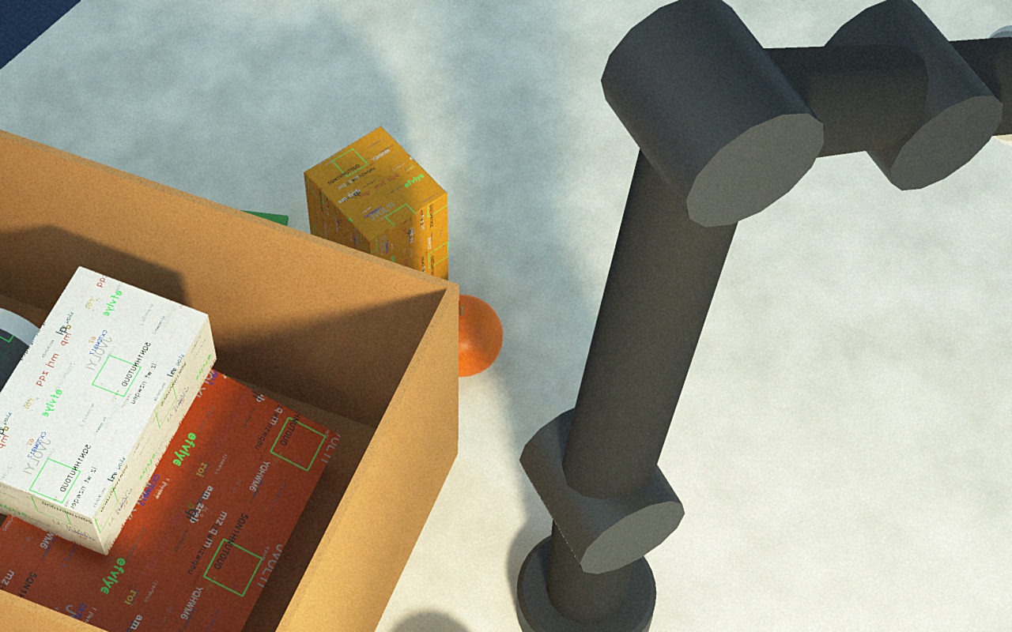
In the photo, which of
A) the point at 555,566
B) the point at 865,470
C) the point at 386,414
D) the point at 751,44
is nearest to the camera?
the point at 751,44

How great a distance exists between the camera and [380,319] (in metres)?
1.211

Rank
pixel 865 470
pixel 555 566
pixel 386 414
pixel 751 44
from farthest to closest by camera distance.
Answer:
1. pixel 865 470
2. pixel 555 566
3. pixel 386 414
4. pixel 751 44

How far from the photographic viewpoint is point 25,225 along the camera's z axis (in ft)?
4.245

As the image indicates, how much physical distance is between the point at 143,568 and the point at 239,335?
0.196 meters

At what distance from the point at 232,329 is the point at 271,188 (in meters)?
0.200

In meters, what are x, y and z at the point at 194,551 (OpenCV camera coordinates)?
(-0.209, 0.158, 1.206)

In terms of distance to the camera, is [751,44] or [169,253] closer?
[751,44]

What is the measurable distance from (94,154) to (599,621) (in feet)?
1.924

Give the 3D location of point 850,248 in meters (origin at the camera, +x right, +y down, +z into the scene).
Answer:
(0.276, -0.054, 1.446)

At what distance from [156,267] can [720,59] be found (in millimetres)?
580

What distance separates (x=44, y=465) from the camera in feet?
3.740

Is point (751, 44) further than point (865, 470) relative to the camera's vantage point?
No

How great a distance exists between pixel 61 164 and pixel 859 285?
2.039 feet

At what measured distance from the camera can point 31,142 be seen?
1206mm

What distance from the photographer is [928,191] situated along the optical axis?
1480 millimetres

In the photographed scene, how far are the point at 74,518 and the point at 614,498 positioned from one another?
0.343m

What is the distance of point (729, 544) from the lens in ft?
4.257

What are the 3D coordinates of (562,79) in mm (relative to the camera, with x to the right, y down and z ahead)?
(48, -202, 1537)

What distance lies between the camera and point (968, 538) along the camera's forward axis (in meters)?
1.305

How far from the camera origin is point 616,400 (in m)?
0.994

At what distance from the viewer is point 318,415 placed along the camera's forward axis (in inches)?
52.96

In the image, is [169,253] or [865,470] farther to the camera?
[865,470]
